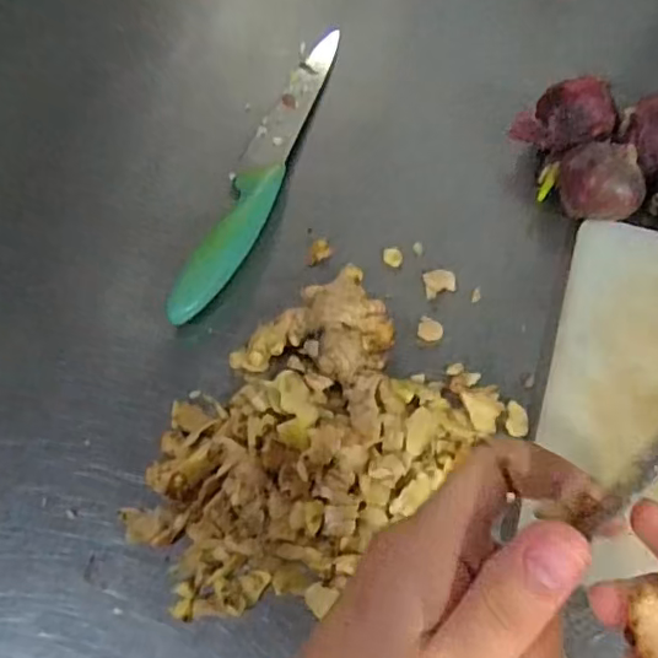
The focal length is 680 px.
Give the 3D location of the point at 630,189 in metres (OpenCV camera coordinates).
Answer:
(0.199, -0.092, 0.450)

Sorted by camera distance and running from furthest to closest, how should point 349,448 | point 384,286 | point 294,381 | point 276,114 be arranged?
point 276,114
point 384,286
point 294,381
point 349,448

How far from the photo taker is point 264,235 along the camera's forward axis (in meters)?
0.47

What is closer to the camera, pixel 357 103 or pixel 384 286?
pixel 384 286

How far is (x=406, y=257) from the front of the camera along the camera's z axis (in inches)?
18.51

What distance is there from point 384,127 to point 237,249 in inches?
6.54

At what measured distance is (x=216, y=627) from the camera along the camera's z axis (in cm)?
35.0

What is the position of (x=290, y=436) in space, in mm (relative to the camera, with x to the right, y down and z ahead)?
(-20, 56, 358)

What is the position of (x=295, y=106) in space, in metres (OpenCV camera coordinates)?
(-0.027, -0.176, 0.538)

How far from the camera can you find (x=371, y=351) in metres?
0.41

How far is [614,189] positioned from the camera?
1.466 feet

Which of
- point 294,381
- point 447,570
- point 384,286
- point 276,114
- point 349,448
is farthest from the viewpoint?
point 276,114

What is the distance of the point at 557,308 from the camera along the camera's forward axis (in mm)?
448

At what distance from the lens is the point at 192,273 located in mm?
439

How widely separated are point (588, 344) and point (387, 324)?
0.417 ft

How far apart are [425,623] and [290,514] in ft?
0.61

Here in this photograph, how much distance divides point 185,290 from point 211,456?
11.6 centimetres

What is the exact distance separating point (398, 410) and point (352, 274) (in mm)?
95

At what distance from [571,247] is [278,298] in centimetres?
20.7

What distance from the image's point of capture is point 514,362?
0.43m

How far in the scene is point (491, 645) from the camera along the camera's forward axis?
0.17m

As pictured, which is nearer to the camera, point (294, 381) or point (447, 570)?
point (447, 570)
